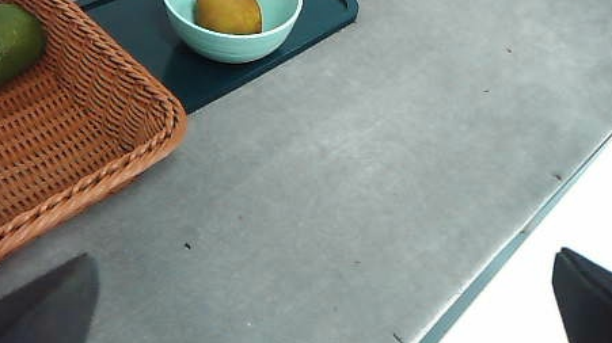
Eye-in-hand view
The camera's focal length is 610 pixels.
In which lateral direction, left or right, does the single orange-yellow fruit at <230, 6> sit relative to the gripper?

From what I can see, left.

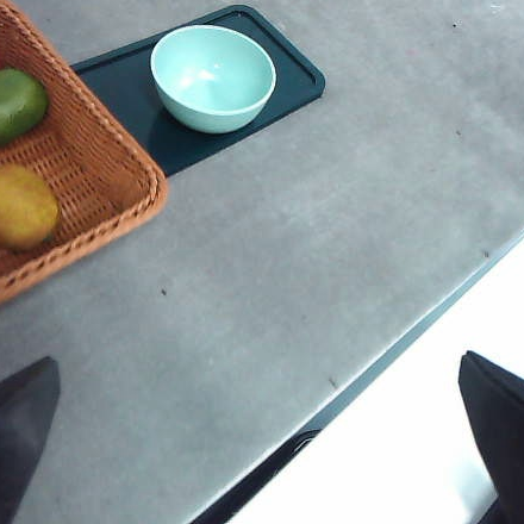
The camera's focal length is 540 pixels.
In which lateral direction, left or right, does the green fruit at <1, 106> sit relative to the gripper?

From what I can see, left.

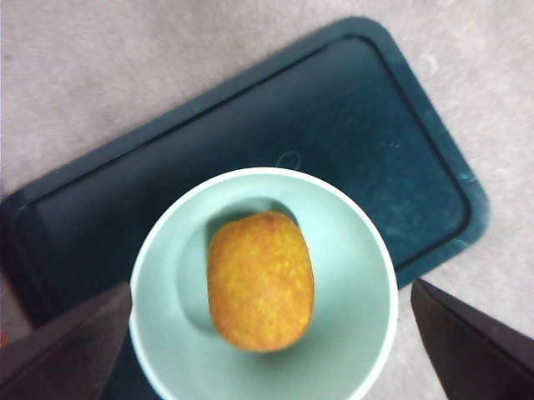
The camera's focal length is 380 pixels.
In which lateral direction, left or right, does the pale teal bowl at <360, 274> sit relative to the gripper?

From what I can see, right.

